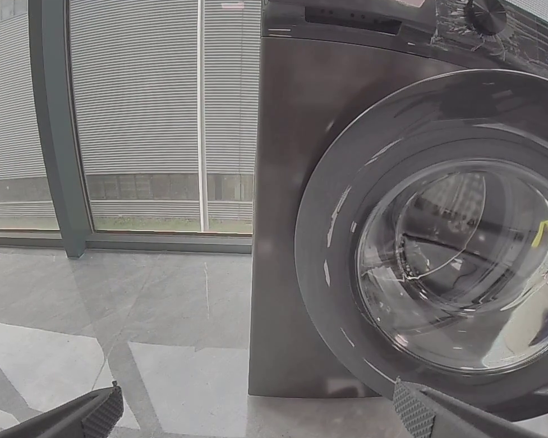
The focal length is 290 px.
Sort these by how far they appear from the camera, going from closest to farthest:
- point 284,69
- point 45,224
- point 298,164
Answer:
point 284,69
point 298,164
point 45,224

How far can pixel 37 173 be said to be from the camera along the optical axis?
3.469 feet

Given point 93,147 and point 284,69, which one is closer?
point 284,69

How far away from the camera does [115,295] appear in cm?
91.4

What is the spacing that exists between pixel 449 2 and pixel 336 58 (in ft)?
0.575

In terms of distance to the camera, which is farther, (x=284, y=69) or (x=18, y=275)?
(x=18, y=275)

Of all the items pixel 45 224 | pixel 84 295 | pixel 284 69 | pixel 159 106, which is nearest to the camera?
pixel 284 69

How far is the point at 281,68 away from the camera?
0.342 m

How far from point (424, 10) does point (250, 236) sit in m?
1.055

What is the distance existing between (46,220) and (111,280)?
54.0cm

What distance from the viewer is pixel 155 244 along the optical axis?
119.8 cm

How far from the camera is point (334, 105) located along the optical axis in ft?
1.186

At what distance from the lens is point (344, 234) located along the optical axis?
40.9 cm

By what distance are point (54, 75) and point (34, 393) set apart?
1.072m

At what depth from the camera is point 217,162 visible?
1137 millimetres

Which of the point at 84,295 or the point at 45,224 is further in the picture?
the point at 45,224

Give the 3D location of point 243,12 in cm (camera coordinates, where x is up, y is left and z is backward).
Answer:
(73.6, 9.6, -91.9)

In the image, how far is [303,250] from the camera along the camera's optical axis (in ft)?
1.348

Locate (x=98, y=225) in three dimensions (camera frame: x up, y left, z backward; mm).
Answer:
(-18, 809, -1216)

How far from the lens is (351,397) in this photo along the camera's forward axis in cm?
62.1

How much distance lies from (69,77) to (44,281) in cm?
82.4

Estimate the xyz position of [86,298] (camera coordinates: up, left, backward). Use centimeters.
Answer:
(-27.2, 66.0, -88.4)

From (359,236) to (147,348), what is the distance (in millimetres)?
661
